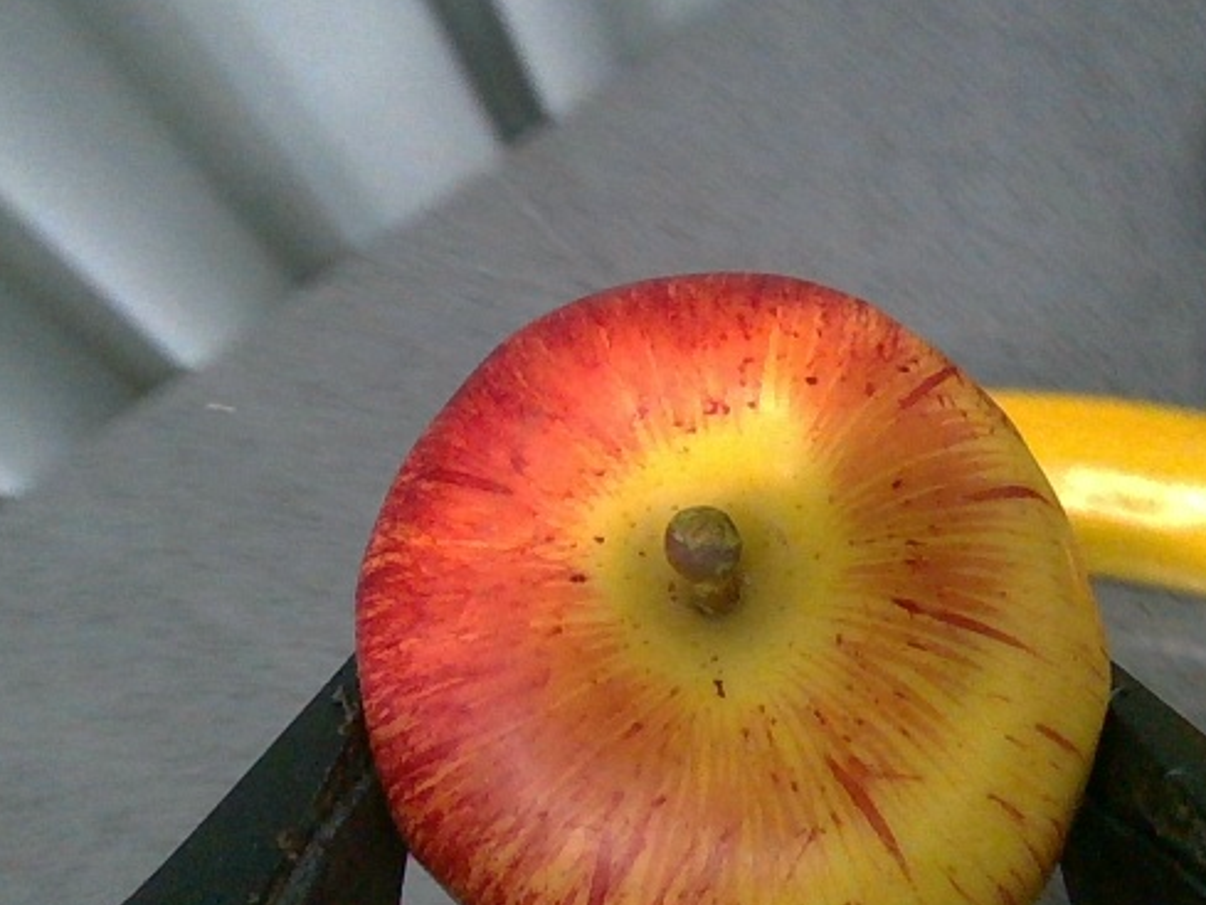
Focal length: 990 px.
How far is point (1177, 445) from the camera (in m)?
0.205
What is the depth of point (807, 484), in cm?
8.1
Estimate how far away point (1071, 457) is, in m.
0.210
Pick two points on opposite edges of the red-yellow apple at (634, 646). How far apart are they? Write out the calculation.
Real size ≈ 6.0 cm
Edges: (358, 650), (1103, 640)
Size in the image = sqrt((1103 - 358)^2 + (650 - 640)^2) = 745 px
